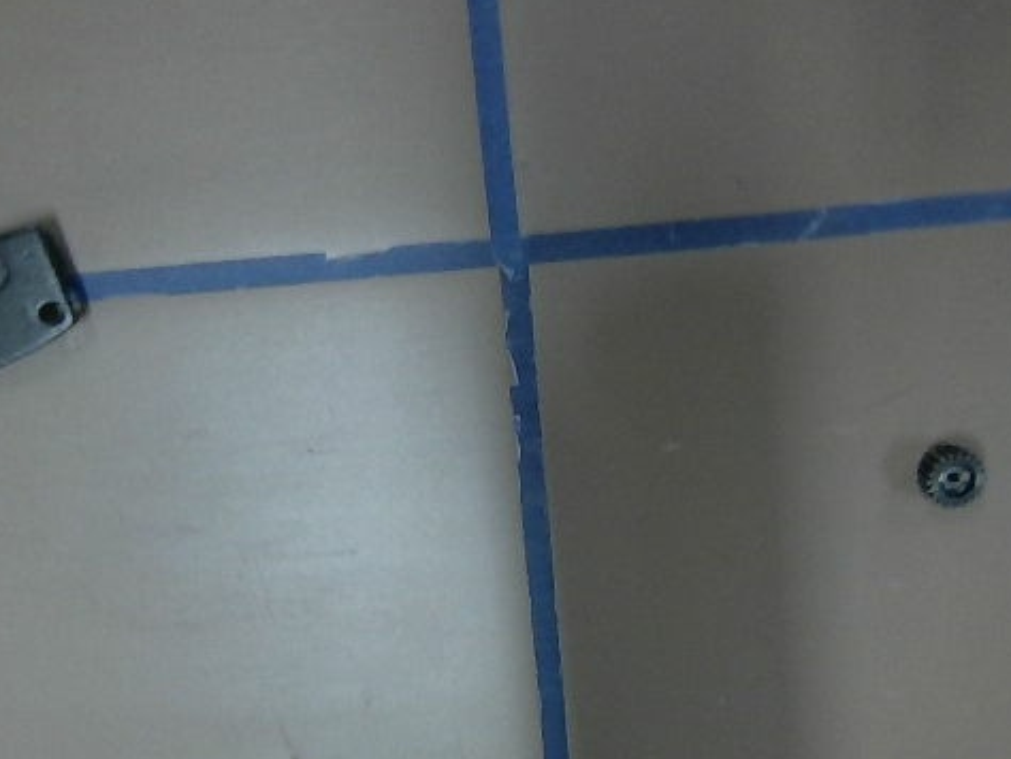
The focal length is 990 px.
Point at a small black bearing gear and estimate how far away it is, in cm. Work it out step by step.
Position in the image: (948, 470)
Edge pixels: (918, 475), (984, 475)
Apparent size = 984 - 918 = 66 px
Real size ≈ 2.2 cm
Distance from the camera = focal length * real size / apparent size = 990 * 2.2 / 66 = 33.0 cm
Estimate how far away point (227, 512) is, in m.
0.366
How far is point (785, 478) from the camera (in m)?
0.360
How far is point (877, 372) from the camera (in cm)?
34.9
